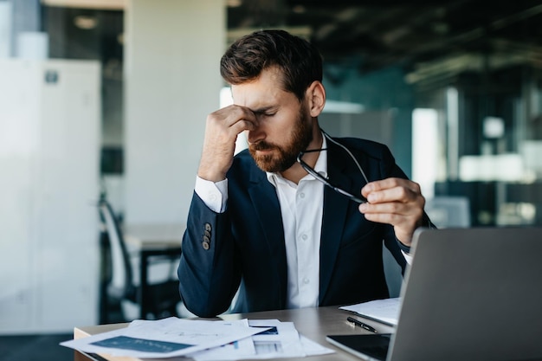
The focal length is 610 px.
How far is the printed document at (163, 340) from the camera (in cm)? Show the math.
Edges: (65, 346), (265, 328)
Actual size across the view ~ 37.0 cm
Size in the image = sqrt((265 - 65)**2 + (346 - 328)**2) = 201 px
Depth = focal length * actual size / size in the image = 610 * 37.0 / 201 = 112.3 cm
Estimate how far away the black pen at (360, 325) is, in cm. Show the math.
Edges: (346, 318), (376, 332)
Actual size across the view ~ 7.2 cm
Size in the image = sqrt((376 - 346)**2 + (332 - 318)**2) = 33 px
Depth = focal length * actual size / size in the image = 610 * 7.2 / 33 = 133.1 cm
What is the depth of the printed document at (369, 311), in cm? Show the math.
Edges: (339, 308), (400, 300)
Actual size across the view ~ 14.5 cm
Size in the image = sqrt((400 - 339)**2 + (308 - 300)**2) = 62 px
Depth = focal length * actual size / size in the image = 610 * 14.5 / 62 = 142.7 cm
